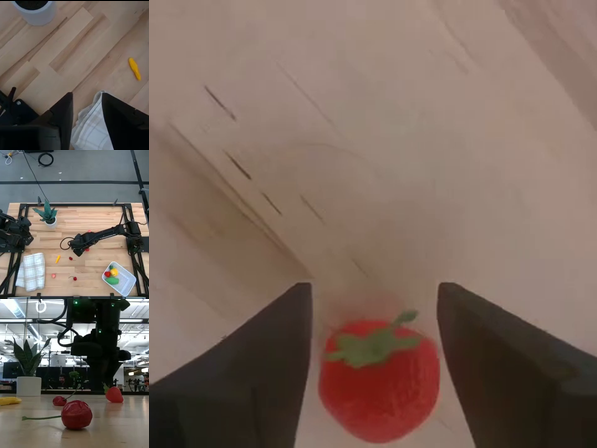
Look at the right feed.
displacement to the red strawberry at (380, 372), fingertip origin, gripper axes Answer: right 0.001 m, down 0.022 m, back 0.005 m
